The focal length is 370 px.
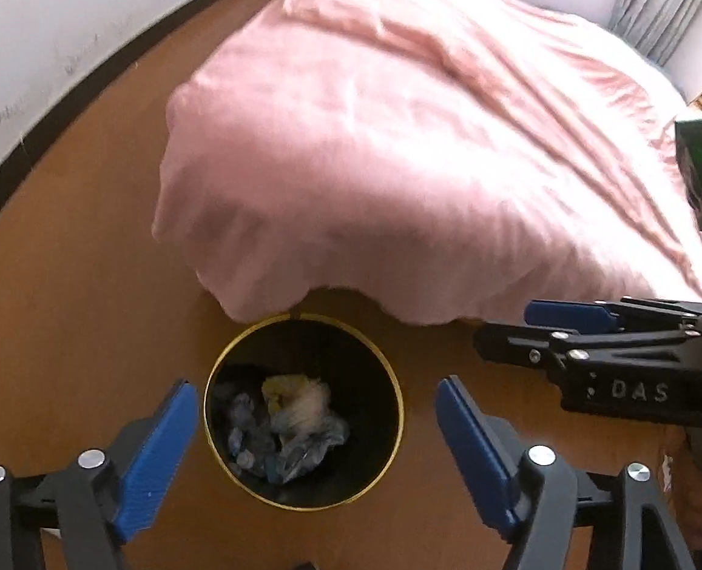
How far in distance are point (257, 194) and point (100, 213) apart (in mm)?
588

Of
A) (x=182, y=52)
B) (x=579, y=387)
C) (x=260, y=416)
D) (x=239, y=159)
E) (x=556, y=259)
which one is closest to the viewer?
(x=579, y=387)

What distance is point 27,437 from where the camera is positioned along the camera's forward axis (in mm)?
440

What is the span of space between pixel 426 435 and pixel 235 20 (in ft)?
5.564

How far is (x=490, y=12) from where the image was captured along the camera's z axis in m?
1.146

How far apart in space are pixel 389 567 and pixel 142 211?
90.0cm

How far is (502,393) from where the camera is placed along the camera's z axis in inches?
31.04

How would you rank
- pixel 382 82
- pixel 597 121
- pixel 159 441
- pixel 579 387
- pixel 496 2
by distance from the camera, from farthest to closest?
pixel 496 2 → pixel 597 121 → pixel 382 82 → pixel 579 387 → pixel 159 441

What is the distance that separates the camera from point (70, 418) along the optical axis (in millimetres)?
493

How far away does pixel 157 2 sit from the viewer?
3.000 feet

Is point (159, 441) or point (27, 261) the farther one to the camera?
point (27, 261)

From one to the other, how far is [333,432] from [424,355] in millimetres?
294

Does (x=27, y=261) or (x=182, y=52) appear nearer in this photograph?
(x=27, y=261)

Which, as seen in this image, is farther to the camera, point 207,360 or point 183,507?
point 207,360

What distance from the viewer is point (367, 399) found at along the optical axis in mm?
529

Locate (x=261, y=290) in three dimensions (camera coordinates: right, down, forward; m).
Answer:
(-0.106, 0.007, 0.435)

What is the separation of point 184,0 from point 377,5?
994mm

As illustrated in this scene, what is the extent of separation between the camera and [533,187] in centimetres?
48.2

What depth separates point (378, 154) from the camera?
37.2 cm

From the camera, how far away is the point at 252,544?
0.505 metres

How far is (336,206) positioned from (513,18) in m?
1.649

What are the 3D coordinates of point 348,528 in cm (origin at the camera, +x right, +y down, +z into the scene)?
(0.6, 43.6, 56.8)

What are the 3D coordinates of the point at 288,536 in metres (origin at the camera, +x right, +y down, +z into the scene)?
(-0.097, 0.434, 0.531)
